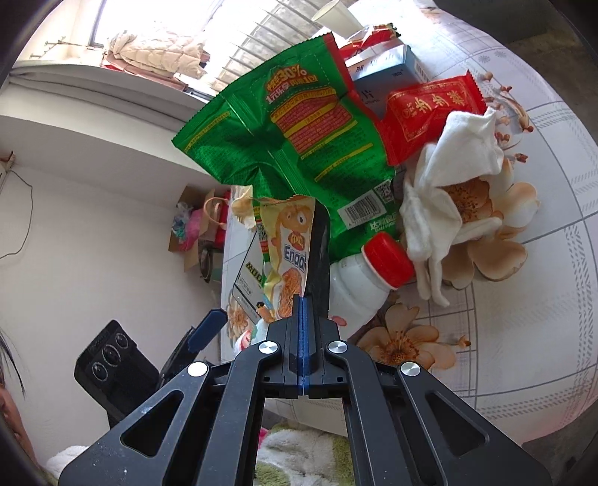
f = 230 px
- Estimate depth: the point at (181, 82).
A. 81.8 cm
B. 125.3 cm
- B.
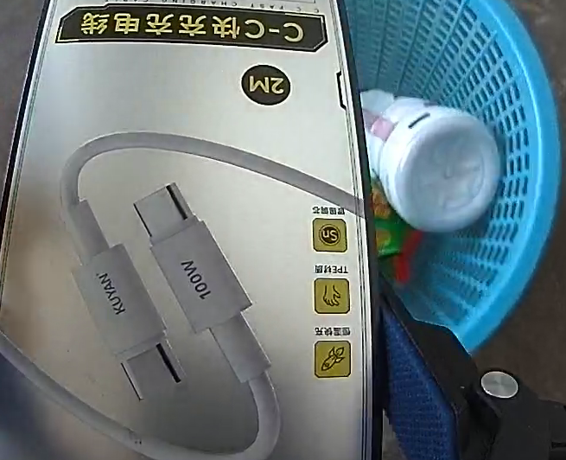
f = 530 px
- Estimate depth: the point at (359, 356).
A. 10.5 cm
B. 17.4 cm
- A.
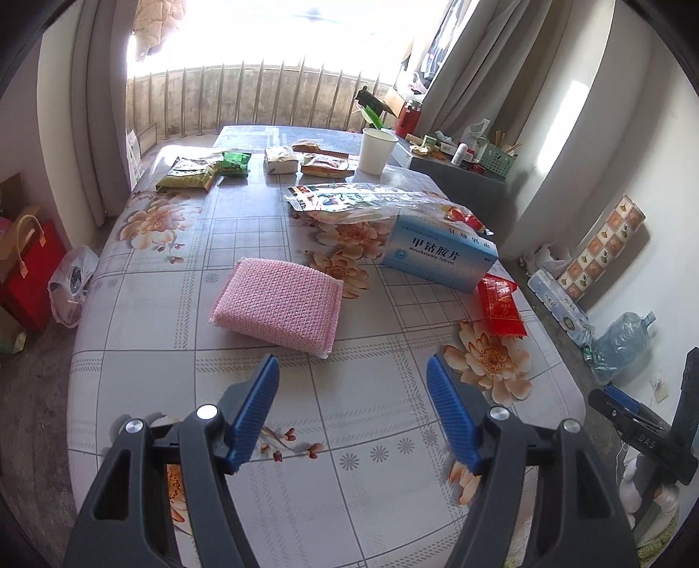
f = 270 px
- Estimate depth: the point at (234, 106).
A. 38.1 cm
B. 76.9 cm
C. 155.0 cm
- C.
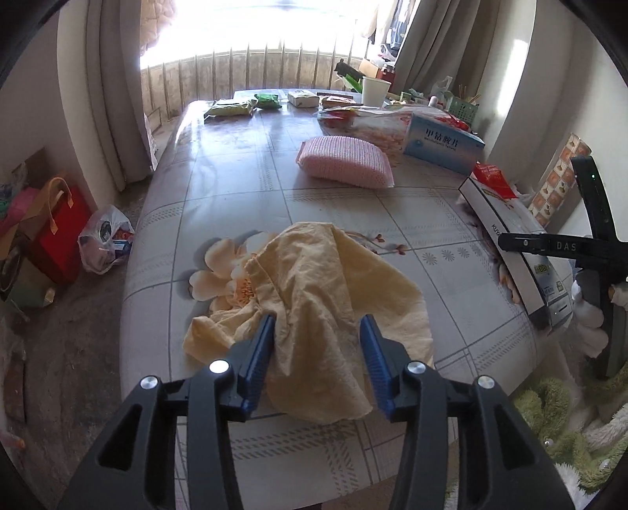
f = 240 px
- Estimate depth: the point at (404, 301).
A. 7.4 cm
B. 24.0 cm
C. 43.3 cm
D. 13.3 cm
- D.
